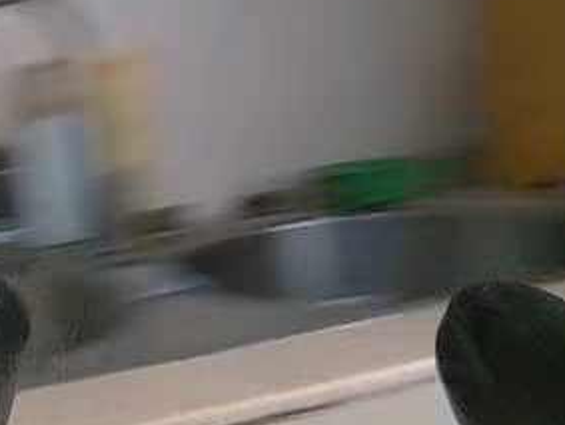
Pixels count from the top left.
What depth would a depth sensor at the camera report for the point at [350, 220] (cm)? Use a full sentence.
The estimated depth of the point at [350, 220] from the camera is 91.3 centimeters.
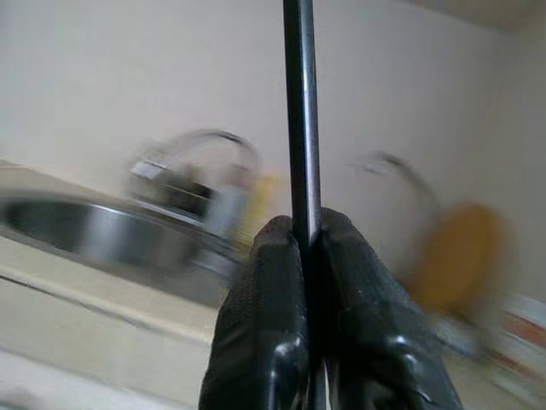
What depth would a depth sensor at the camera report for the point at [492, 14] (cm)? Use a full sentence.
The estimated depth of the point at [492, 14] from the camera is 86.7 centimeters.
